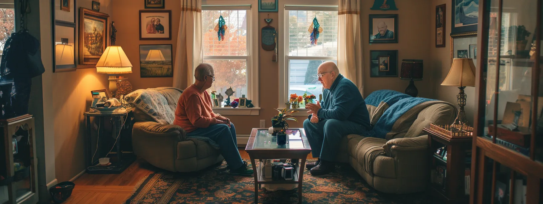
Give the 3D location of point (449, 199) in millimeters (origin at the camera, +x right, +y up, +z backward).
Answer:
(1367, -749, -2961)

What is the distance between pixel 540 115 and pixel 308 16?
3755 millimetres

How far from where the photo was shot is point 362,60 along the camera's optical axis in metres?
5.12

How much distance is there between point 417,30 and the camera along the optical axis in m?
5.20

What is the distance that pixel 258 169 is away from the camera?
3568mm

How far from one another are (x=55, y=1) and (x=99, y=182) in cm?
176

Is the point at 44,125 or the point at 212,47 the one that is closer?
the point at 44,125

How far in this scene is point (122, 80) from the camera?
4.81 m

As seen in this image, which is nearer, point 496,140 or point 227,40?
point 496,140

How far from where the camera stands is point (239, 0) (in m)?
5.15

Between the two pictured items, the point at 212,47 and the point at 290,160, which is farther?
the point at 212,47

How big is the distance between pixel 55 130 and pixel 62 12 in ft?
3.70

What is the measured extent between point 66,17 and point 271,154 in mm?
2461

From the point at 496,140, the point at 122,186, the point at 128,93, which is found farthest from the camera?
the point at 128,93

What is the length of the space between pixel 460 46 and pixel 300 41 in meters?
1.97

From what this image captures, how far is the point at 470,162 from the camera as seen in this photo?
2.94 m

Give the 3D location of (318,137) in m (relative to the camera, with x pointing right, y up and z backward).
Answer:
(0.50, -0.38, -4.16)

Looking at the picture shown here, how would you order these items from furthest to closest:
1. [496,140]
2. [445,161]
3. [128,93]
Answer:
[128,93]
[445,161]
[496,140]

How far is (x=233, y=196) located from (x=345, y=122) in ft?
4.63

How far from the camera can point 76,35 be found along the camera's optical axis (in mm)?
4023

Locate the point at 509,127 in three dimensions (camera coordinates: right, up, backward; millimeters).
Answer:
(1204, -126, -1954)

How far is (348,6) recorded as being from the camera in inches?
197

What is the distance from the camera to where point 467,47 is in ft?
13.9
